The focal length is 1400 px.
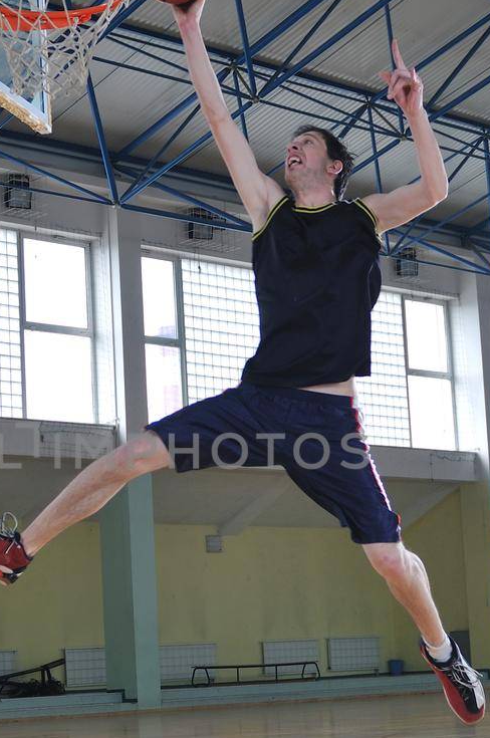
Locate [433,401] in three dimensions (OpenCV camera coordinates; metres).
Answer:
(3.47, 0.61, 26.28)

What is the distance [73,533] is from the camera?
75.2 feet

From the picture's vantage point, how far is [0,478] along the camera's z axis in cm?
2072

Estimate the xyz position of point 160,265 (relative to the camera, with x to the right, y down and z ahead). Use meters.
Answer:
(-1.36, -1.65, 22.48)

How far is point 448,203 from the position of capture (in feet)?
84.8

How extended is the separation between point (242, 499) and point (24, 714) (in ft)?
19.7

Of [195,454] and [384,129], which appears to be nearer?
[195,454]

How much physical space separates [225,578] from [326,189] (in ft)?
65.9

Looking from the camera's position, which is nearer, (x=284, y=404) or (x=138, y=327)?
(x=284, y=404)

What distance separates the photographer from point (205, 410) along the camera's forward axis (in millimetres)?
4652

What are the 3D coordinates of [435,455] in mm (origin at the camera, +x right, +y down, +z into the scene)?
(3399, 1560, 25442)

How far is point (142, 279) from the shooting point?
2194 centimetres

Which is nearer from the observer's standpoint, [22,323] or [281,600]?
[22,323]

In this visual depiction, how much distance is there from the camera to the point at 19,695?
20.7 m

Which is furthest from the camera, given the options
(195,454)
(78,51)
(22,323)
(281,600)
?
(281,600)

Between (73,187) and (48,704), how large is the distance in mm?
7782

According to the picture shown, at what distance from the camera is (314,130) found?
519 cm

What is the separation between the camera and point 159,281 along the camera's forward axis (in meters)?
22.4

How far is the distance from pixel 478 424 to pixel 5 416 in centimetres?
992

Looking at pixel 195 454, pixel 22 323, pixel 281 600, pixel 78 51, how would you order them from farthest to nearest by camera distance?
pixel 281 600 → pixel 22 323 → pixel 78 51 → pixel 195 454

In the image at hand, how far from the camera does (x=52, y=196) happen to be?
69.2ft

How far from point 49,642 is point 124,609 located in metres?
1.73

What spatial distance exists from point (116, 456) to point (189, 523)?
64.9 feet
